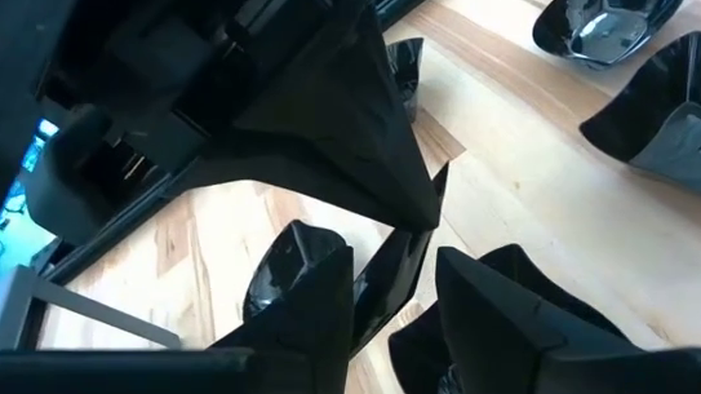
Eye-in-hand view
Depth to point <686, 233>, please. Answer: about 0.200 meters
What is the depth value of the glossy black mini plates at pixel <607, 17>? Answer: about 0.279 meters
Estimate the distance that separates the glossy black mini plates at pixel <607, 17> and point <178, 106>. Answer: about 0.300 meters
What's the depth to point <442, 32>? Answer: about 0.396 meters
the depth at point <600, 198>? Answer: about 0.232 meters
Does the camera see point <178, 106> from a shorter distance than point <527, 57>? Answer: yep
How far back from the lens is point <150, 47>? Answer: about 0.085 meters
